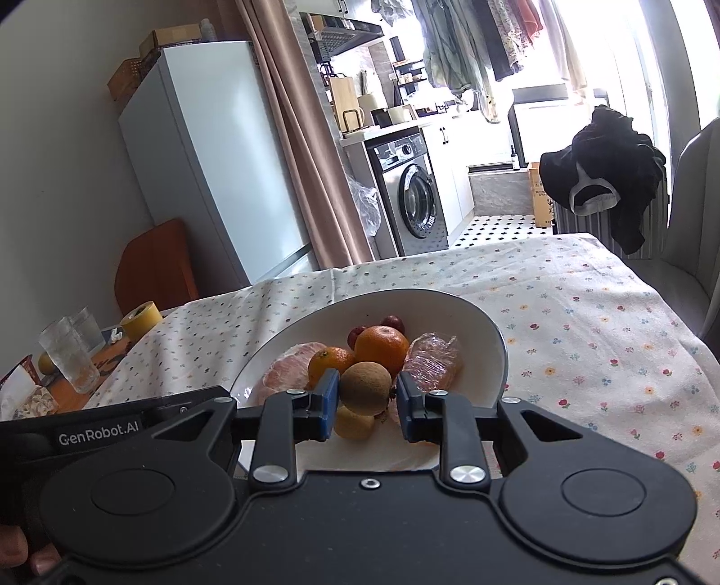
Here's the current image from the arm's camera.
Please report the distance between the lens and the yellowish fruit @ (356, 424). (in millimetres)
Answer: 204 millimetres
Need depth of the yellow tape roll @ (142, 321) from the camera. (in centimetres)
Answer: 48.8 centimetres
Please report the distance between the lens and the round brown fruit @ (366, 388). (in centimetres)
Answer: 12.5 centimetres
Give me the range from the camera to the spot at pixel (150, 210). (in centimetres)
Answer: 116.1 centimetres
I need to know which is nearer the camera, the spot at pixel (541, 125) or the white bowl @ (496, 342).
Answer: The white bowl @ (496, 342)
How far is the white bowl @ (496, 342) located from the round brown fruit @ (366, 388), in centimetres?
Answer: 11.6 centimetres
